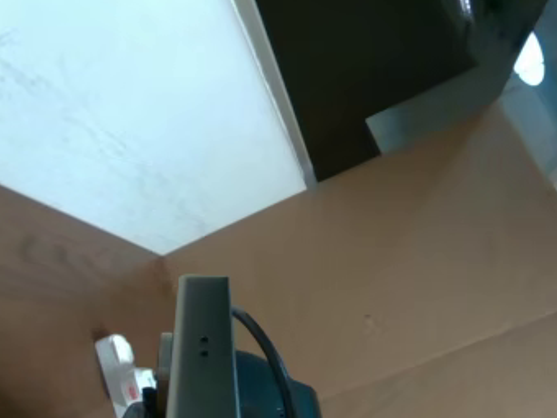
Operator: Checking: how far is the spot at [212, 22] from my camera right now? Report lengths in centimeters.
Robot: Estimated at 55.7 cm.
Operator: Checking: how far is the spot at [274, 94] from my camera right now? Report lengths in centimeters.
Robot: Estimated at 75.0 cm.
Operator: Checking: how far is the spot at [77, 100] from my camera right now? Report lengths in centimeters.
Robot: Estimated at 57.0 cm.
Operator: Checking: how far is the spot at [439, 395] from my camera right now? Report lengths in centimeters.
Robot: Estimated at 99.7 cm.
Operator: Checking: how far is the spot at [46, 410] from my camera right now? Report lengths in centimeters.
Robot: Estimated at 54.0 cm.
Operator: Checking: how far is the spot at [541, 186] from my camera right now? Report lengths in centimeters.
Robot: Estimated at 104.1 cm.
